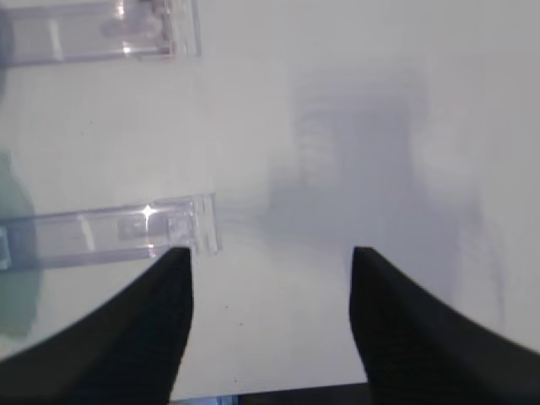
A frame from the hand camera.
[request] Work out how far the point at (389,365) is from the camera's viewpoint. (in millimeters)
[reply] The point at (389,365) sits about 90mm away.
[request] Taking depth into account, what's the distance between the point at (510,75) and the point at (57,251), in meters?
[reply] Somewhere around 0.304m.
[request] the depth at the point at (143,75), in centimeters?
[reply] It's 25.2cm away.
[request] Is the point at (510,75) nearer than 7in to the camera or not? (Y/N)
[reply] N.
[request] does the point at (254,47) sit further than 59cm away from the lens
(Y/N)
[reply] N.
